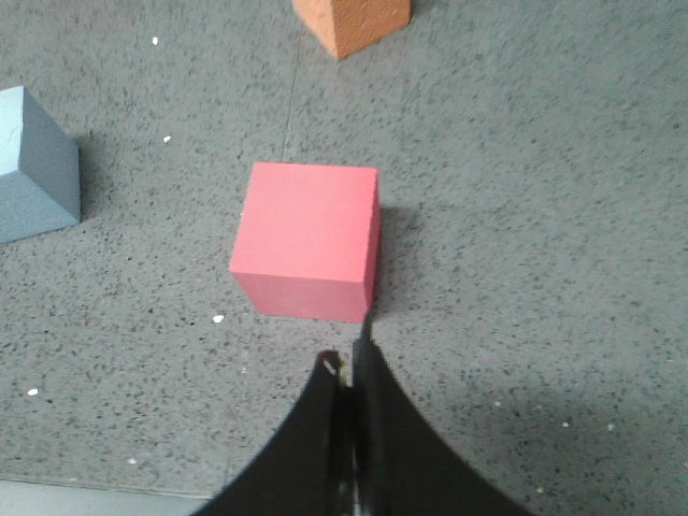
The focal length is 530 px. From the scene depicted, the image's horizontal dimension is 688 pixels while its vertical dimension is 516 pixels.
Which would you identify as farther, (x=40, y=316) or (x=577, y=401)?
(x=40, y=316)

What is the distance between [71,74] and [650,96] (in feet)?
1.289

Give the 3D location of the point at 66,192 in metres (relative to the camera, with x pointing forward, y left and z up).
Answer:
(0.321, 0.165, 0.032)

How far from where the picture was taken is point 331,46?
1.192 feet

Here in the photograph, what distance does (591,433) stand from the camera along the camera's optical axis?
25.1 centimetres

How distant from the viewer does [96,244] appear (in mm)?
322

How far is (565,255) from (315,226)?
0.143 meters

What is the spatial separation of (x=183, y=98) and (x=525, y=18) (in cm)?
24.2

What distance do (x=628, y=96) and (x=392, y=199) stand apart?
0.163 m

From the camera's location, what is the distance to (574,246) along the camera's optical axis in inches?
11.53

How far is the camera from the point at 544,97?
0.339m

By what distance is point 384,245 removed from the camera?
0.996 ft

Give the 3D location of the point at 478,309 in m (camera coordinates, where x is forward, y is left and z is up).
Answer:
(0.282, -0.074, -0.034)

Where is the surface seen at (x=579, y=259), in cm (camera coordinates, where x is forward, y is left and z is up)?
(28.9, -13.0, -0.8)

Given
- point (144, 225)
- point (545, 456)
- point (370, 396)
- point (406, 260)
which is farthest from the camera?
point (144, 225)

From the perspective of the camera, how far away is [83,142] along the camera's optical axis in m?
0.359

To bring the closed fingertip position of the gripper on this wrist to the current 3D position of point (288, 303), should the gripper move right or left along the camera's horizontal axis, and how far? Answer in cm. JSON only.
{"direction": "left", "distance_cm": 2.9}

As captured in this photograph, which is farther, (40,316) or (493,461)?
(40,316)

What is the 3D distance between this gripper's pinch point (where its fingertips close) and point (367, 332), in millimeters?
15

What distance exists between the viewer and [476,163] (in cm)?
32.2

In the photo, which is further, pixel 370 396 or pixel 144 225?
pixel 144 225

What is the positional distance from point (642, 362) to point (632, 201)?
93 millimetres

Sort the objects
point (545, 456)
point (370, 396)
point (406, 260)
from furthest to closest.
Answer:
point (406, 260), point (545, 456), point (370, 396)

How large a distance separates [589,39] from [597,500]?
0.926 ft

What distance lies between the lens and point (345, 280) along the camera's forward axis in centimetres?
23.2

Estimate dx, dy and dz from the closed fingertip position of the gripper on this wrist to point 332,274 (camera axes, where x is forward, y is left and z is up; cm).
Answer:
(11.7, 0.6, 1.9)

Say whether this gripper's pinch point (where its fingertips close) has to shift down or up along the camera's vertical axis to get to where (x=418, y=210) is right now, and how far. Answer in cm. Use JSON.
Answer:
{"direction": "up", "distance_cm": 5.3}
